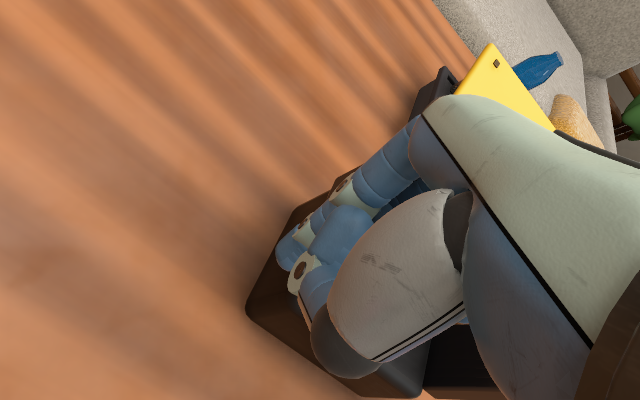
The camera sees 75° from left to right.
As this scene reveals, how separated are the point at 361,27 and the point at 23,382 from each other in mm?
350

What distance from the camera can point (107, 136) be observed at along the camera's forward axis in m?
0.20

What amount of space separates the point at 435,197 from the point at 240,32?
0.789 feet

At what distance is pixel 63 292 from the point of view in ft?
0.56

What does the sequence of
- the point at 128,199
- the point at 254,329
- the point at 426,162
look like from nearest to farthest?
the point at 426,162
the point at 128,199
the point at 254,329

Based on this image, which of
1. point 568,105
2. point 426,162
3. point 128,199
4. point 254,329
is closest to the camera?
point 426,162

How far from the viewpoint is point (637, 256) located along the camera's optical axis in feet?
0.17

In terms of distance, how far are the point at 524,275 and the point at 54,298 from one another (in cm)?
17.5

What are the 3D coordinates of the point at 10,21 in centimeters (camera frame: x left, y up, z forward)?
(14.0, 8.1, 18.9)

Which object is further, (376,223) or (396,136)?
(396,136)

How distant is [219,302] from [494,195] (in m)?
0.17

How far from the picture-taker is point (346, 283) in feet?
0.29

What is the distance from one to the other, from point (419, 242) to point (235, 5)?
26.2cm

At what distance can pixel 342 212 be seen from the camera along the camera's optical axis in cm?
12.2

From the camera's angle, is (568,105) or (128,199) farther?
(568,105)

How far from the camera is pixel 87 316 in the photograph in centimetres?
17.2

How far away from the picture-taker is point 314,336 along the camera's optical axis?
0.314 feet

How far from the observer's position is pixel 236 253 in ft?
0.74

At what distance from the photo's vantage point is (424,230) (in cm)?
7.6

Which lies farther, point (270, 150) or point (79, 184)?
point (270, 150)

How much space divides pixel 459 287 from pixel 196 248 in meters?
0.16

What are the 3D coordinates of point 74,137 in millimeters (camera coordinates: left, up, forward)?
(112, 29, 191)

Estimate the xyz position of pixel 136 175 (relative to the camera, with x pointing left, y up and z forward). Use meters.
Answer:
(0.089, 0.012, 0.203)
